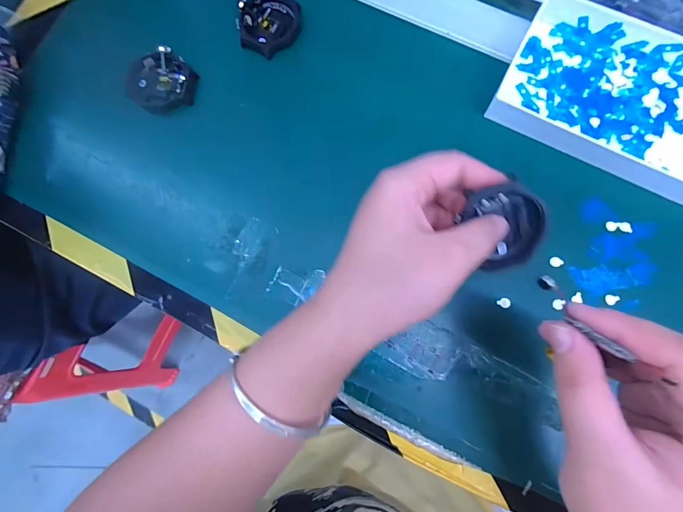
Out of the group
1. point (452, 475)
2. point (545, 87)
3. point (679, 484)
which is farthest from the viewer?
point (545, 87)

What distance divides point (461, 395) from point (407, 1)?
1.043ft

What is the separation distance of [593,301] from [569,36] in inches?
8.24

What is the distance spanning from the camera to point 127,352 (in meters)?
0.996

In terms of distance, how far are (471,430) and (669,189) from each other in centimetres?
21.7

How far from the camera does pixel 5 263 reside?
0.423 metres

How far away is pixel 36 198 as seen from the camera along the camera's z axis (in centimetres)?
28.3

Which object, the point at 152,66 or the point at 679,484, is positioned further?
the point at 152,66

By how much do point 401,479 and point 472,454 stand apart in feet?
0.433

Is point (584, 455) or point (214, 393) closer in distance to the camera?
point (584, 455)

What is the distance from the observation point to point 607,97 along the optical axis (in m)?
0.260

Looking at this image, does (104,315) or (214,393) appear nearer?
(214,393)

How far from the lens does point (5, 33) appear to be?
0.283 meters

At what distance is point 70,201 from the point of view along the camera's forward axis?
30.4cm

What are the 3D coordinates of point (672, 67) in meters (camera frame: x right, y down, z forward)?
(0.251, -0.144, 0.259)

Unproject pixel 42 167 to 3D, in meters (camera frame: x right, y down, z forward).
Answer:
(-0.258, -0.077, 0.294)

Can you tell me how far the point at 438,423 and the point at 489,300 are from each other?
0.306 feet

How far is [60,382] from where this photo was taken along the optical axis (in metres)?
0.621

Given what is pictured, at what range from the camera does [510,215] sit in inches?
7.65

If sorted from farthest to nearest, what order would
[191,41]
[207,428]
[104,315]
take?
1. [104,315]
2. [191,41]
3. [207,428]

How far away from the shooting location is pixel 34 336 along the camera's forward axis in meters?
0.480

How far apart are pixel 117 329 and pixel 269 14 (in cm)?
95.3

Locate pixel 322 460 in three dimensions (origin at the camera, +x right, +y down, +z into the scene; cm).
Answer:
(-1.9, 19.6, 32.7)
